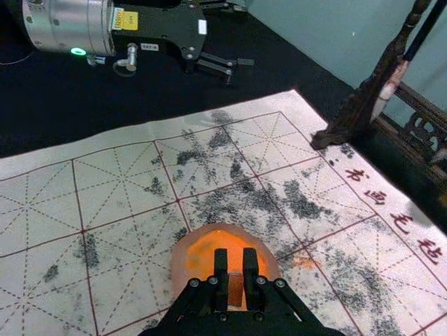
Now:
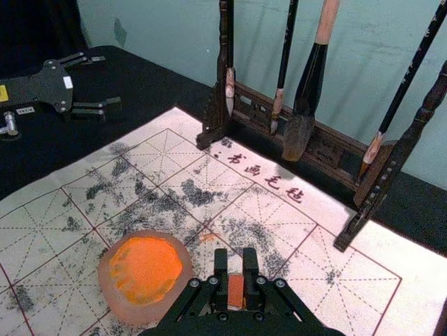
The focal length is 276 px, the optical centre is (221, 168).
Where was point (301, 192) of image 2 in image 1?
[439, 250]
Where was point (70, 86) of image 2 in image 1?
[204, 32]
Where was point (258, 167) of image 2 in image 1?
[383, 195]
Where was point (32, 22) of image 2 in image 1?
out of view
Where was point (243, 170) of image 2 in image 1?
[363, 192]
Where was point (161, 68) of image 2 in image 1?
[284, 41]
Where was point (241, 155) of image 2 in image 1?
[363, 173]
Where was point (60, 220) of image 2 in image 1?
[145, 178]
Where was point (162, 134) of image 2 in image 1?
[272, 117]
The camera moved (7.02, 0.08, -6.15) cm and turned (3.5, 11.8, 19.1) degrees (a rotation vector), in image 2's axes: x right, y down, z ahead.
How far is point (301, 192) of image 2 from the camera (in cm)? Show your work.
In image 1: (439, 250)
Lens distortion: small
Without the rotation = (439, 250) rotated by (-3.5, -11.8, -19.1) degrees = (376, 198)
Parallax in x = 376 - 301 = 75 px
Pixels from centre = 376 - 221 = 155 px
Depth = (focal length * move right - pixels from centre * move ahead) / parallax = (276 * 7.02 - 155 * (-6.15)) / 75 = (1937.52 - (-953.25)) / 75 = 2890.77 / 75 = 38.5 cm
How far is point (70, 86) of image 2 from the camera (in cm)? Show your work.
In image 1: (204, 32)
Lens distortion: small
Without the rotation = (204, 32) rotated by (-3.5, -11.8, -19.1) degrees = (105, 69)
Parallax in x = 105 - 70 = 35 px
Pixels from centre = 105 - 221 = -116 px
Depth = (focal length * move right - pixels from centre * move ahead) / parallax = (276 * 7.02 - (-116) * (-6.15)) / 35 = (1937.52 - 713.4) / 35 = 1224.12 / 35 = 35.0 cm
